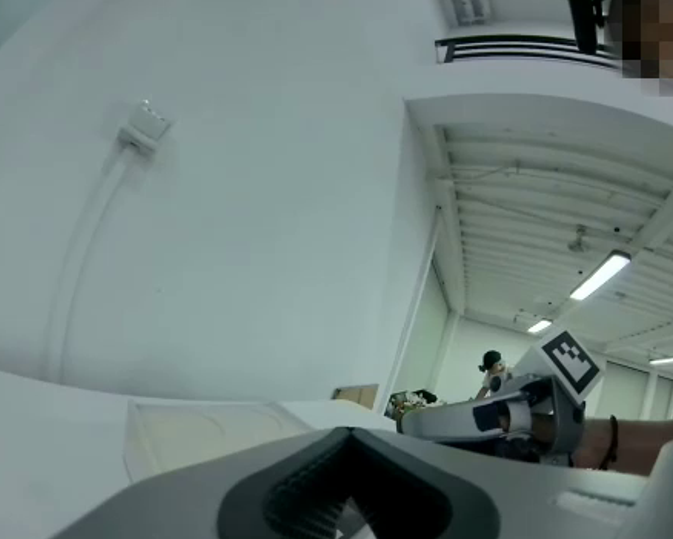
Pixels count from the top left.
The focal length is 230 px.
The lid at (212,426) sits 238 mm from the camera.
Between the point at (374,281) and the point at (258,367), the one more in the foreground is the point at (258,367).
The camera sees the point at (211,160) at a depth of 506 mm.
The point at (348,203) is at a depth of 979 mm.
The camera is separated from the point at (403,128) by 1320 mm.
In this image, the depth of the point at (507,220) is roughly 2189 mm.
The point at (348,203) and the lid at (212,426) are 905 mm apart.
